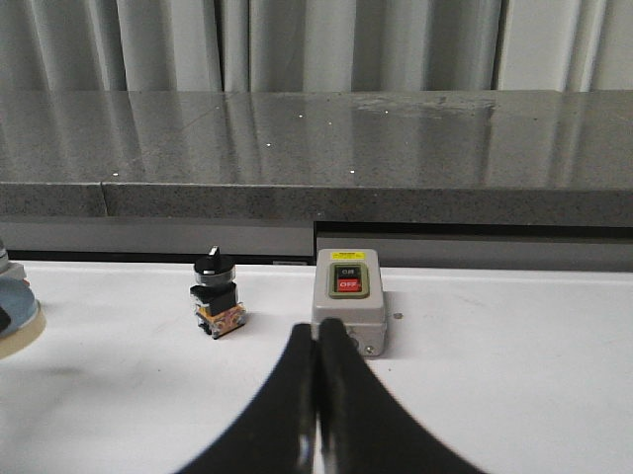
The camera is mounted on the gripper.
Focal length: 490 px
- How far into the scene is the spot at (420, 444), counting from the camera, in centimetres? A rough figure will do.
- Looks like 7 centimetres.
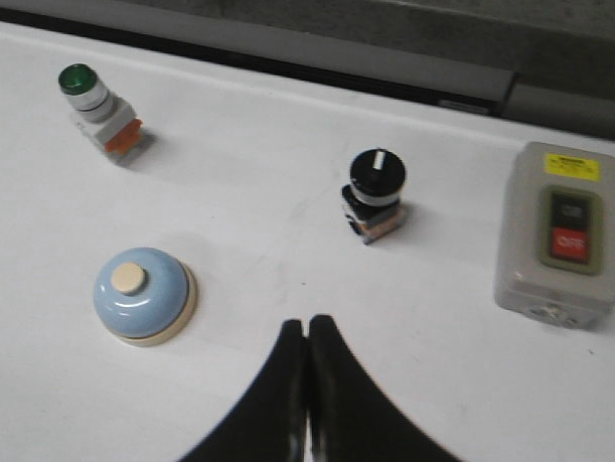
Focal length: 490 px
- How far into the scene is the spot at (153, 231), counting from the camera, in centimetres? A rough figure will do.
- Looks like 36 centimetres.
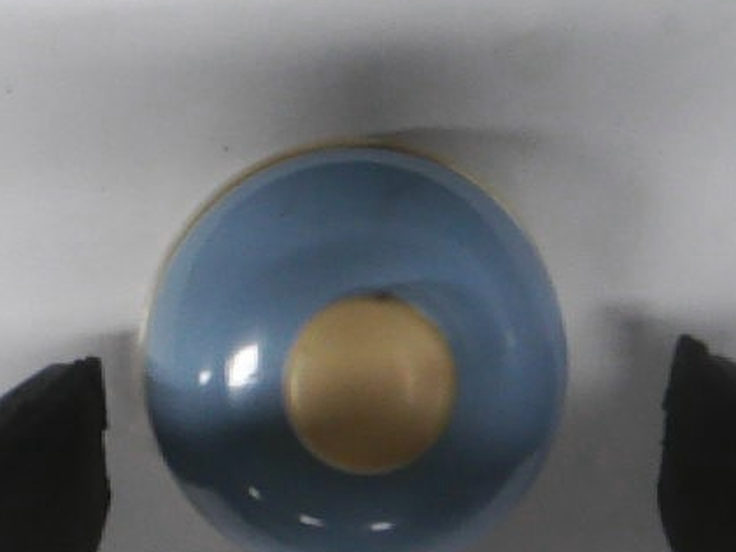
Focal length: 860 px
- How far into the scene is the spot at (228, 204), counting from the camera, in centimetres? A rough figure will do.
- Looks like 11 centimetres.
